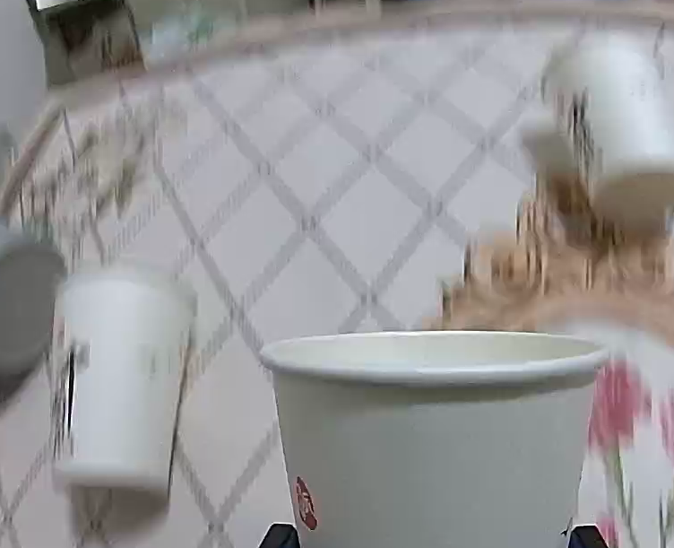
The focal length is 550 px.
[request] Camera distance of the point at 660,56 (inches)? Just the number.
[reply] 14.1
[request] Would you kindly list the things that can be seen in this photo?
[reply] In view are several white paper cups, a patterned surface with a lattice and floral design, and the dark tips of a gripper.
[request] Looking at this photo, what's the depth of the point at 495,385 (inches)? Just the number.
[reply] 3.0
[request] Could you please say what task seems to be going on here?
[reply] The gripper appears to be handling a paper cup, perhaps to gather or stack the cups.
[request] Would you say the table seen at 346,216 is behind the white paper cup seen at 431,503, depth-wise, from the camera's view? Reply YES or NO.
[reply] YES
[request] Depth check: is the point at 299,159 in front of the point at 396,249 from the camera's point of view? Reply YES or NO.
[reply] NO
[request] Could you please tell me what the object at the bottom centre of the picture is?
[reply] It is a white paper cup with a small red mark on its side.
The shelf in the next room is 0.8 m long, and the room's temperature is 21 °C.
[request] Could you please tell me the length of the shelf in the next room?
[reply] The shelf in the next room is 0.8 m long.
